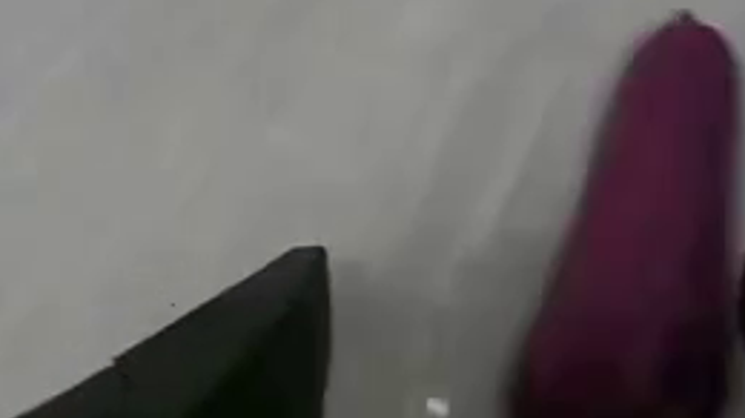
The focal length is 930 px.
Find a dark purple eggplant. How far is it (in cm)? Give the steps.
Pixel: (637, 293)
Opposite edges: (560, 251), (738, 316)
Apparent size = √((738 - 560)² + (316 - 251)²) = 189 px
Physical size ≈ 2.1 cm
Distance = focal length · physical size / apparent size = 930 · 2.1 / 189 = 10.3 cm
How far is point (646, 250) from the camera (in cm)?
10.2
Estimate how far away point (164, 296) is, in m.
0.115
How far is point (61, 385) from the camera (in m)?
0.114
